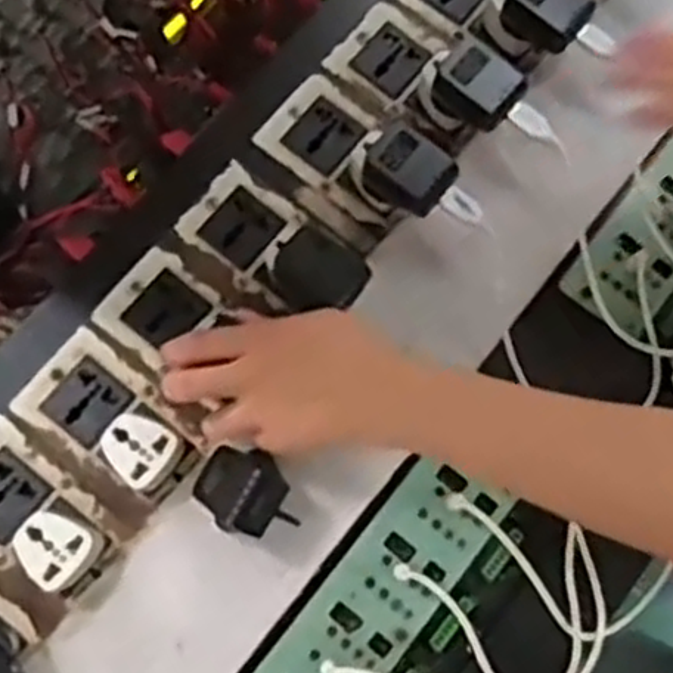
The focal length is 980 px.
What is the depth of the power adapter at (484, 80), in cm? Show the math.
Endpoints: (437, 63), (508, 114)
Actual size ≈ 5.3 cm
Apparent size = √((508 - 437)² + (114 - 63)²) = 87 px
Depth = focal length · actual size / apparent size = 980 · 5.3 / 87 = 59.7 cm
